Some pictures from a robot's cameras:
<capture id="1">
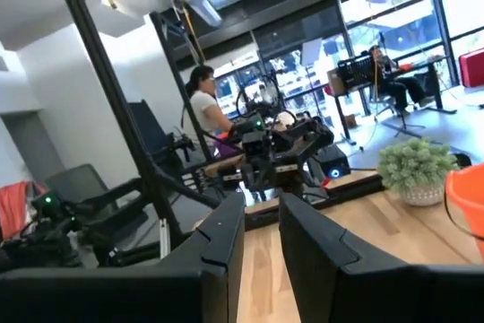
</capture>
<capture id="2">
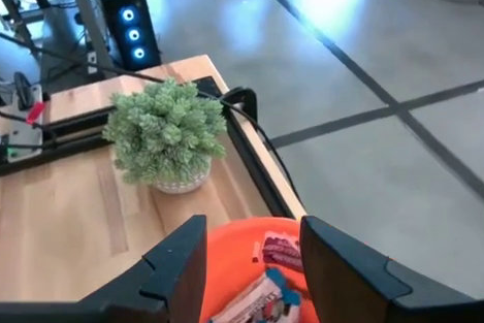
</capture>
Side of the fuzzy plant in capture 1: right.
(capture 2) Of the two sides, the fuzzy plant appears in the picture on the left.
